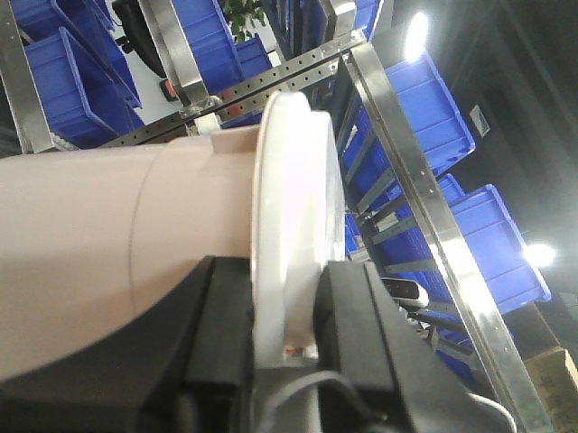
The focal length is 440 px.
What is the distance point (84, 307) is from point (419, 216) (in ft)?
3.31

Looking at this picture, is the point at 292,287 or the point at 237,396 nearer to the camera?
the point at 237,396

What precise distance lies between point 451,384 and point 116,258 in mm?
84

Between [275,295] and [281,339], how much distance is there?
1.0cm

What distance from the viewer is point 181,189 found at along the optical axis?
0.13 meters

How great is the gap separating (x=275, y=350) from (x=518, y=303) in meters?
1.12

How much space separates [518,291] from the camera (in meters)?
1.05

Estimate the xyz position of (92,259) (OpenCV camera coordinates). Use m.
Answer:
(-0.049, 0.016, 0.117)

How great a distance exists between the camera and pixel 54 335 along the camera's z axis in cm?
11.4

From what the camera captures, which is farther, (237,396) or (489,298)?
(489,298)

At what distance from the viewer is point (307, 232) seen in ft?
0.35

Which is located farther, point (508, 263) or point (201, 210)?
point (508, 263)

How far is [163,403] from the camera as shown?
62mm

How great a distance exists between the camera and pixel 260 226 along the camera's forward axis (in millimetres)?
103

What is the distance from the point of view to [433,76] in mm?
1054

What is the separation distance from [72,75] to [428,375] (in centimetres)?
117.2

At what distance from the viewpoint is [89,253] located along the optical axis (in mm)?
118

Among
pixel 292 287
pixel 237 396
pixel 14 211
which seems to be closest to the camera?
pixel 237 396

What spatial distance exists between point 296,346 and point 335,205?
0.06 meters

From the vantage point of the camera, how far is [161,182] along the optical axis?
0.13 m

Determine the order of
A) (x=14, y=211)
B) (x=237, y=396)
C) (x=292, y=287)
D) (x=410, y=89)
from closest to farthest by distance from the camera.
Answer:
(x=237, y=396) → (x=292, y=287) → (x=14, y=211) → (x=410, y=89)

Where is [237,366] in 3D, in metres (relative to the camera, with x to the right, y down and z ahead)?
(-0.007, 0.028, 0.074)

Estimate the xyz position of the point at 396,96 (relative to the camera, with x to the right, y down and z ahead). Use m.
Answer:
(0.274, -0.231, 1.041)
